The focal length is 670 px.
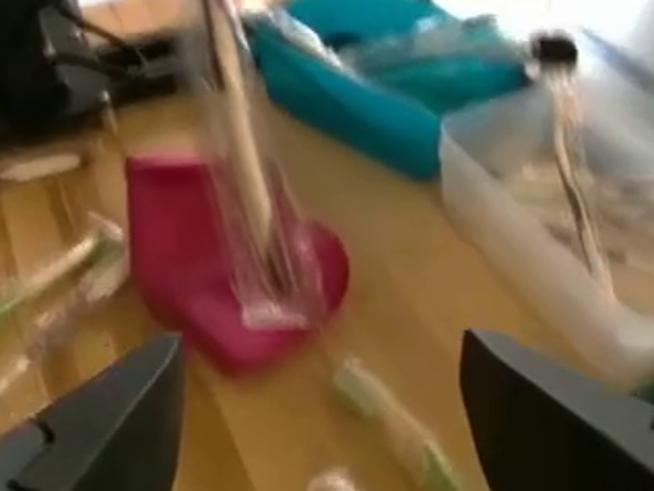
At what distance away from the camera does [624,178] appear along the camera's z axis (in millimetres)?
431

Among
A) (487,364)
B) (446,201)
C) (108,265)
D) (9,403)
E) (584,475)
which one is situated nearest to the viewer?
(584,475)

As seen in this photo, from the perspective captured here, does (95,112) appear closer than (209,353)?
No

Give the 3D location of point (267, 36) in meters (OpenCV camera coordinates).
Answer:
(-0.047, -0.160, 0.507)

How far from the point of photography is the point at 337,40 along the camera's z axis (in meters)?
0.587

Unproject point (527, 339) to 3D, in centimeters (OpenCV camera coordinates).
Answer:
(11.8, 5.6, 40.9)

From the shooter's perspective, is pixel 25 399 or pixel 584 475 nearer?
pixel 584 475

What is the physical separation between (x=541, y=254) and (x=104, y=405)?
0.347m

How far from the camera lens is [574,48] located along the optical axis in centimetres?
55.3

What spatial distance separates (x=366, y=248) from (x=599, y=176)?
153mm

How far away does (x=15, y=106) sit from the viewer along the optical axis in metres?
0.500

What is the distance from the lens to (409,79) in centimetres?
52.5

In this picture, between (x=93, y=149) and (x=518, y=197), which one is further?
(x=93, y=149)

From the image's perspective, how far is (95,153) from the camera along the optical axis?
504 mm

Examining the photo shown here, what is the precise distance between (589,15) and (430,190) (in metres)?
2.139

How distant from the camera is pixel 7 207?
0.465 metres

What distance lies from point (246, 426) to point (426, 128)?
227 mm

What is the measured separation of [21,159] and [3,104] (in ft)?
0.172

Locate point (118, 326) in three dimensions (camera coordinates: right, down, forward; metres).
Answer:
(-0.128, 0.050, 0.401)

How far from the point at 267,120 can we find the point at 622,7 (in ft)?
7.335

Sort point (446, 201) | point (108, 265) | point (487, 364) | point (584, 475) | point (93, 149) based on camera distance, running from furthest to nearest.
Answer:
point (93, 149) → point (446, 201) → point (108, 265) → point (487, 364) → point (584, 475)

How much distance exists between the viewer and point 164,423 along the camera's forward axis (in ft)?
0.287

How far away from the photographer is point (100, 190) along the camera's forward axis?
480 mm
